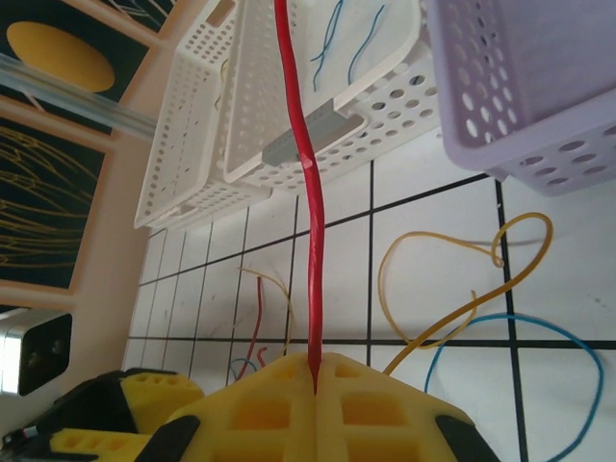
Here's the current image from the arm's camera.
**Guess how far the spot at x=485, y=125 is from the lens. (in millimetres)**
roughly 175 mm

**Guess how far the spot at x=16, y=277 is from the lens. (in millimetres)**
roughly 694 mm

**Guess how far the spot at x=519, y=287 is from the lens. (in millimetres)**
roughly 201 mm

**Guess how far the spot at x=295, y=320 is from the lens. (in millimetres)**
roughly 341 mm

**Guess how far the spot at x=341, y=192 is from the lens. (in millimetres)**
roughly 335 mm

**Guess how far the spot at x=59, y=252 is from the lens. (in millimetres)**
roughly 745 mm

**Estimate the camera's range to the spot at x=294, y=234. (in millimetres)**
roughly 377 mm

**dist the spot at x=341, y=192 to the spot at x=295, y=320 (millimetres)?**
roughly 121 mm

